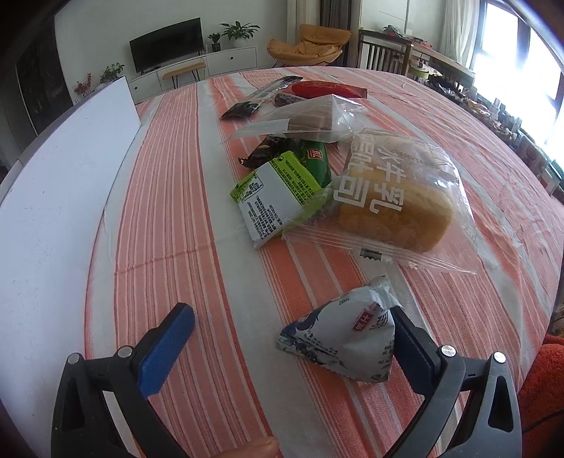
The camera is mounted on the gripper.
Please tell me the depth of the spot at <385, 261> as seen from the camera. Give it in millimetres. Leave out the unit. -> 127
Guess how far the spot at <121, 109> is from the lens. Give it in millimetres. Leave out the unit. -> 191
How far does the camera sit from the spot at <349, 412>, in millimetres? Leave out the unit. -> 81
Length of the straight line joining the spot at <282, 135> and the spot at <385, 261>, in millimetres? Leave out the unit. -> 115
